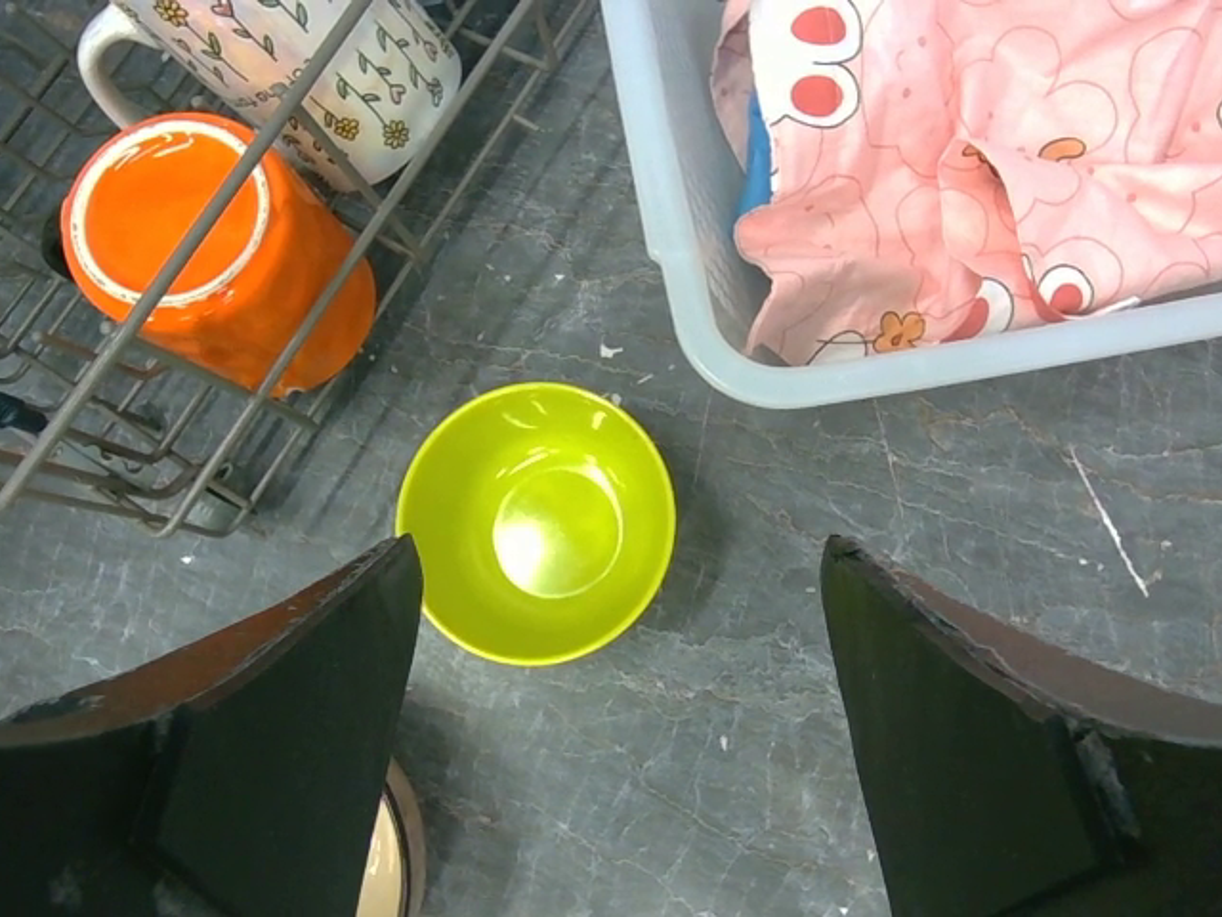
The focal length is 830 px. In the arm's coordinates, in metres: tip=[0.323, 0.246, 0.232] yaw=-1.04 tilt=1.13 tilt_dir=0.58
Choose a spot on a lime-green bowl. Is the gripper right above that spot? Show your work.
Lime-green bowl: at (539, 507)
Where the gripper would land: (682, 619)
Error right in the picture ≈ -0.063 m
Error up in the picture ≈ 0.050 m
Picture right, in the arm's axes = (cos(yaw), sin(yaw)) = (cos(-1.04), sin(-1.04)) = (0.506, -0.862)
Picture up, in the arm's axes = (-sin(yaw), cos(yaw)) = (0.862, 0.506)
Move = error right · picture right + error up · picture up = -0.063 · (0.506, -0.862) + 0.050 · (0.862, 0.506) = (0.011, 0.080) m
Target = tip + move = (0.323, 0.246) + (0.011, 0.080) = (0.334, 0.326) m
Length of the move = √(0.011² + 0.080²) = 0.081 m
Lined up (within 0.02 m)? 0.081 ≥ 0.02, so no
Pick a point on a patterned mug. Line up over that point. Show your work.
Patterned mug: at (247, 42)
Where the gripper would land: (682, 619)
Error right in the picture ≈ -0.149 m
Error up in the picture ≈ 0.202 m
Picture right, in the arm's axes = (cos(yaw), sin(yaw)) = (cos(-1.04), sin(-1.04)) = (0.506, -0.862)
Picture up, in the arm's axes = (-sin(yaw), cos(yaw)) = (0.862, 0.506)
Move = error right · picture right + error up · picture up = -0.149 · (0.506, -0.862) + 0.202 · (0.862, 0.506) = (0.099, 0.231) m
Target = tip + move = (0.323, 0.246) + (0.099, 0.231) = (0.422, 0.477) m
Length of the move = √(0.099² + 0.231²) = 0.251 m
Lined up before the move (within 0.02 m)? 0.251 ≥ 0.02, so no
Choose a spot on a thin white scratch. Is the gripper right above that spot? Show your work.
Thin white scratch: at (1106, 520)
Where the gripper would land: (682, 619)
Error right in the picture ≈ 0.182 m
Error up in the picture ≈ 0.039 m
Picture right, in the arm's axes = (cos(yaw), sin(yaw)) = (cos(-1.04), sin(-1.04)) = (0.506, -0.862)
Picture up, in the arm's axes = (-sin(yaw), cos(yaw)) = (0.862, 0.506)
Move = error right · picture right + error up · picture up = 0.182 · (0.506, -0.862) + 0.039 · (0.862, 0.506) = (0.126, -0.137) m
Target = tip + move = (0.323, 0.246) + (0.126, -0.137) = (0.449, 0.109) m
Length of the move = √(0.126² + (-0.137)²) = 0.186 m
Lined up (within 0.02 m)? 0.186 ≥ 0.02, so no
